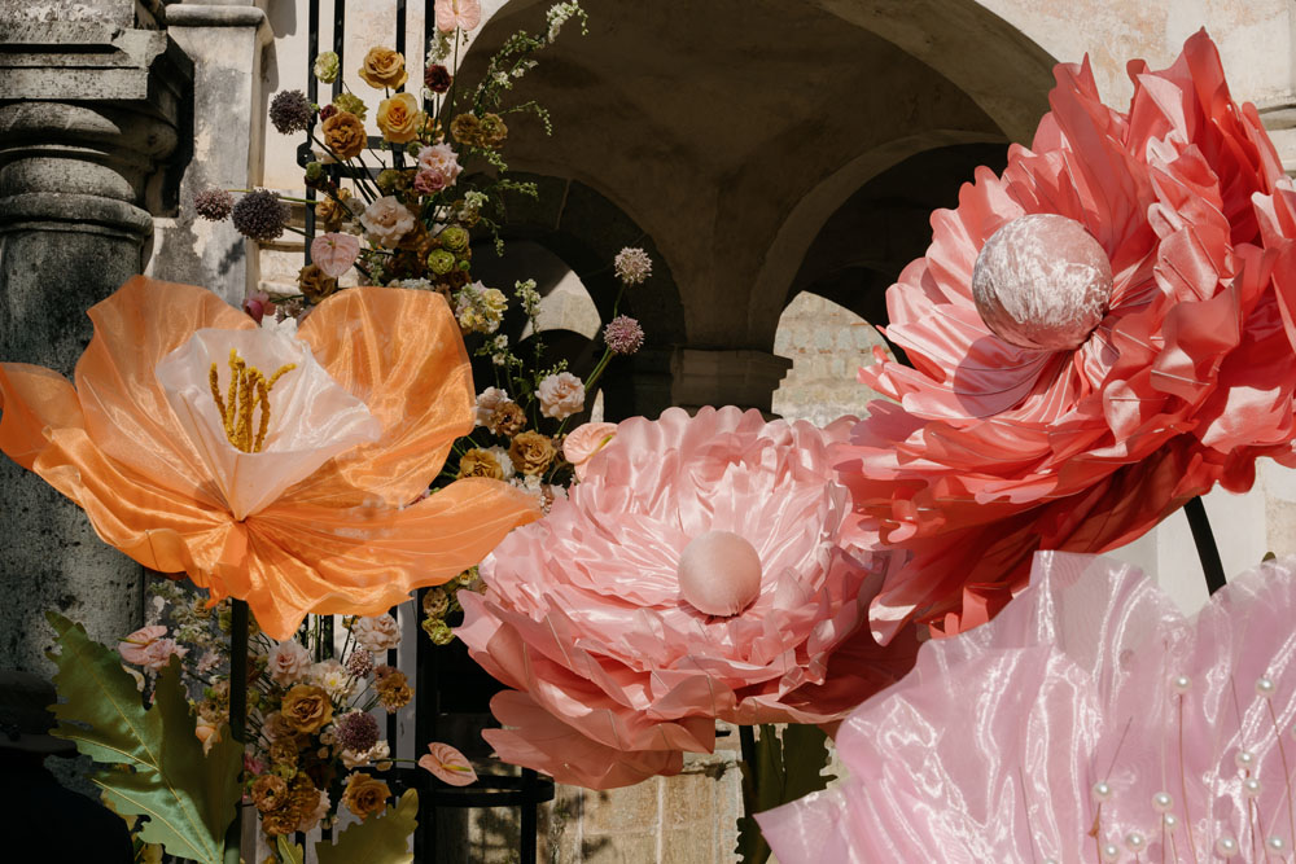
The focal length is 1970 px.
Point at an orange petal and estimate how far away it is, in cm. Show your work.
Pixel: (368, 551)
Edges: (213, 595), (537, 509)
Size in pixels = sqrt((537 - 213)**2 + (595 - 509)**2) = 335 px
Real size ~ 43.8 cm
Distance = focal length * real size / size in pixels = 1970 * 43.8 / 335 = 257.6 cm
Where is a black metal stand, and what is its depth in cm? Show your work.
Pixel: (1205, 544)
Edges: (1192, 499), (1218, 590)
Size in pixels = sqrt((1218 - 1192)**2 + (590 - 499)**2) = 95 px
Real size ~ 10.1 cm
Distance = focal length * real size / size in pixels = 1970 * 10.1 / 95 = 209.4 cm
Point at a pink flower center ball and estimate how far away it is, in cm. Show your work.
Pixel: (1042, 283)
Edges: (976, 258), (1106, 307)
Size in pixels = sqrt((1106 - 976)**2 + (307 - 258)**2) = 139 px
Real size ~ 14.1 cm
Distance = focal length * real size / size in pixels = 1970 * 14.1 / 139 = 199.8 cm
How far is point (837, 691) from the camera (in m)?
2.374
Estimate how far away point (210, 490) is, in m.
2.536
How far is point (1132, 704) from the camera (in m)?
1.914
